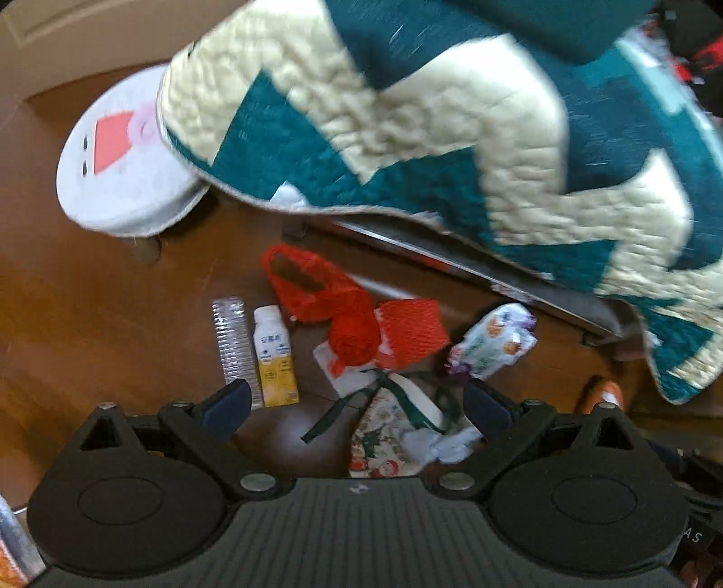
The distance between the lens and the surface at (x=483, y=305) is 54 cm.
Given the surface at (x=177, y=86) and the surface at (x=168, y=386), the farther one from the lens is the surface at (x=168, y=386).
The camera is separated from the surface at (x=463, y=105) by 17 cm.
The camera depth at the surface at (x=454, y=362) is 47 cm.
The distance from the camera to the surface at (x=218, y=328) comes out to 43 cm.
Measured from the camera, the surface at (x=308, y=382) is 48 cm away.
